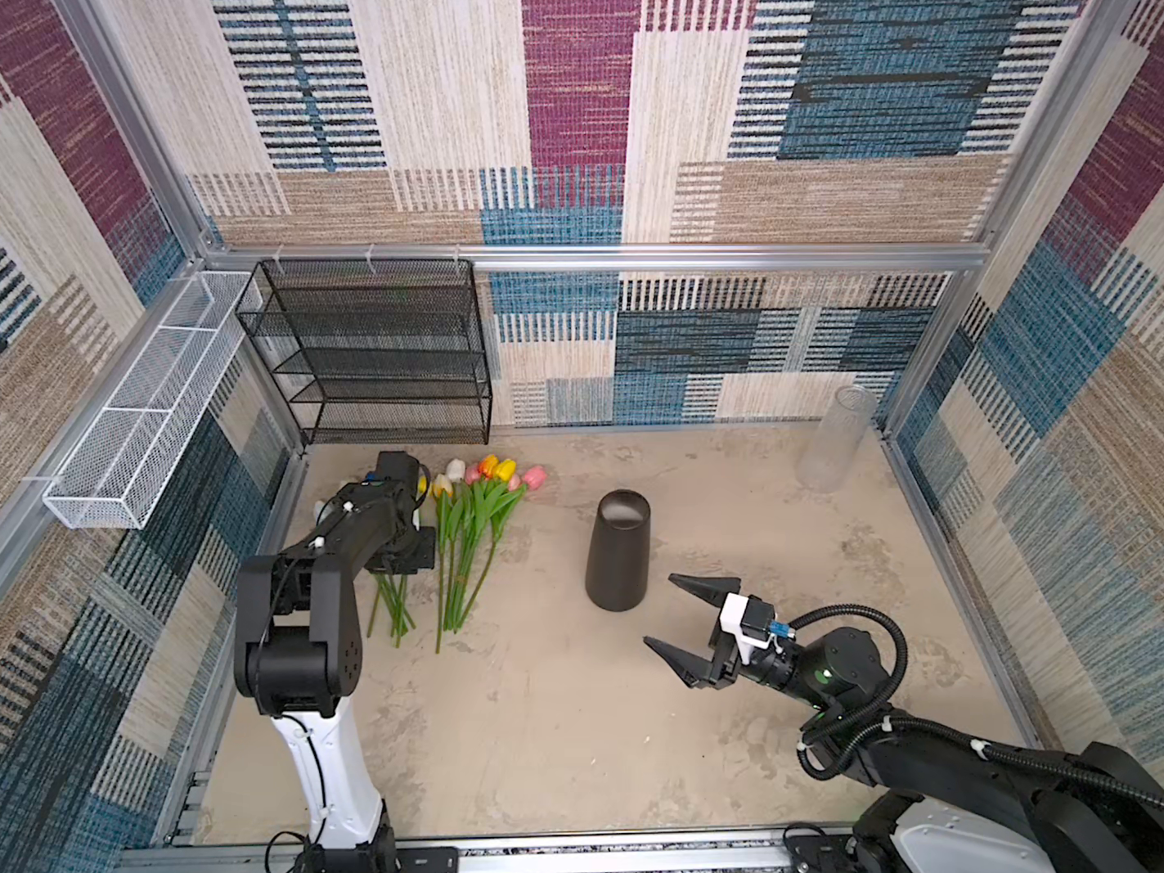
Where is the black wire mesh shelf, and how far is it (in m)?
(361, 360), 1.139 m
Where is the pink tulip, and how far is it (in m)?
(534, 478), 1.128 m
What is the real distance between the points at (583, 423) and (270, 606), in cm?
67.6
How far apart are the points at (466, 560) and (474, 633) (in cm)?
12.2
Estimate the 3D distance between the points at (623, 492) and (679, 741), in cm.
35.1
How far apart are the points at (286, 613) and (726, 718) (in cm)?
60.6
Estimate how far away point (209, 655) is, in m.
0.959
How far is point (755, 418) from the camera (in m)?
1.286
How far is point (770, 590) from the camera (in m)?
1.013
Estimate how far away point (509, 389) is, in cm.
120.0
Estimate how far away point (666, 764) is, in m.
0.839
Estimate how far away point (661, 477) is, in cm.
117.4
